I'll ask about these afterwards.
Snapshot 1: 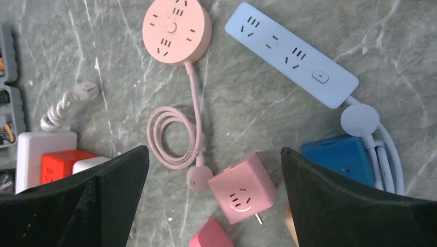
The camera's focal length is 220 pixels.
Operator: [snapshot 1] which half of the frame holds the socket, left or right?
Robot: Right.
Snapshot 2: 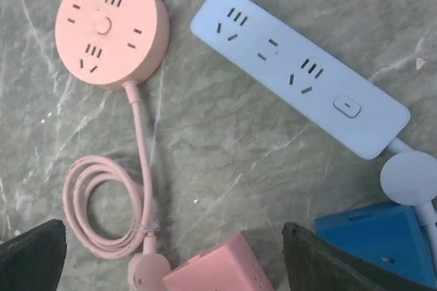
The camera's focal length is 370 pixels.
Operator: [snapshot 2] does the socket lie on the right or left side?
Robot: Right.
